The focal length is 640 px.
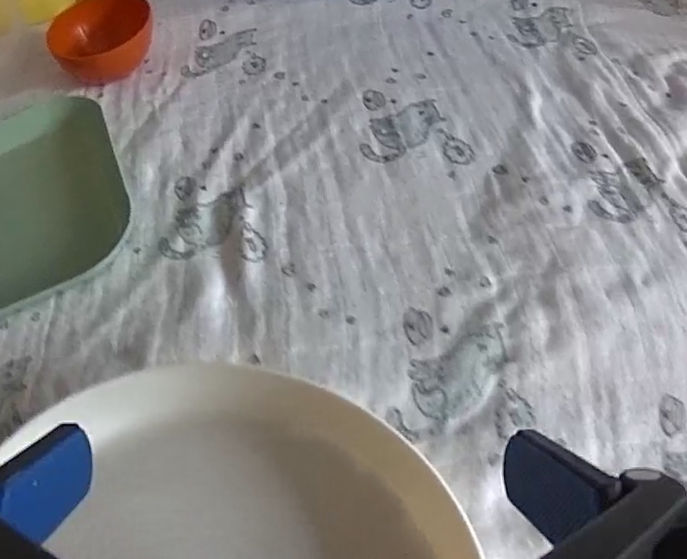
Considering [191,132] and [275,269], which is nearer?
[275,269]

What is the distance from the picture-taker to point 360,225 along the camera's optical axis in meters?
0.273

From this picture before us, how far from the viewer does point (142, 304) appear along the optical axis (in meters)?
0.259

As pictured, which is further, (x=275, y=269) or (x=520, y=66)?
(x=520, y=66)

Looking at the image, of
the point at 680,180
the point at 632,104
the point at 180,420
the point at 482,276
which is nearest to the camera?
the point at 180,420

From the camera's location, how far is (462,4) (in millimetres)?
365

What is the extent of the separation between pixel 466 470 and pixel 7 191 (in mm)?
269

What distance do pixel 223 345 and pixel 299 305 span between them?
0.033m

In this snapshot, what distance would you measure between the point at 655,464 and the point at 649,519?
0.475 feet

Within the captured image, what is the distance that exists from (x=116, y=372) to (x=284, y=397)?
0.246 feet

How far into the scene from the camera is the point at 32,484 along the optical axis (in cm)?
9.6

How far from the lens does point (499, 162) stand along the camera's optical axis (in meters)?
0.288

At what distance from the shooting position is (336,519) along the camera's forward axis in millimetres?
195

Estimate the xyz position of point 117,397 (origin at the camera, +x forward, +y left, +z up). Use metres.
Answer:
(0.214, 0.079, -0.042)

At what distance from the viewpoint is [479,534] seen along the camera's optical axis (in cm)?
19.1

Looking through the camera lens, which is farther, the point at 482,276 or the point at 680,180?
the point at 680,180

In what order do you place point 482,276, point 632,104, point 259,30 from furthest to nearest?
point 259,30 > point 632,104 > point 482,276

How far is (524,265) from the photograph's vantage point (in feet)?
0.823

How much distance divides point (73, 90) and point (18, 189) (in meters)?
0.082

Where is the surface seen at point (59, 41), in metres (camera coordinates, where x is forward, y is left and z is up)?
(0.343, 0.170, 0.145)

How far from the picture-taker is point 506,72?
12.88 inches

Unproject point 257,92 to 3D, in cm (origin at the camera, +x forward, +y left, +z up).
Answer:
(33.5, 4.5, 10.1)
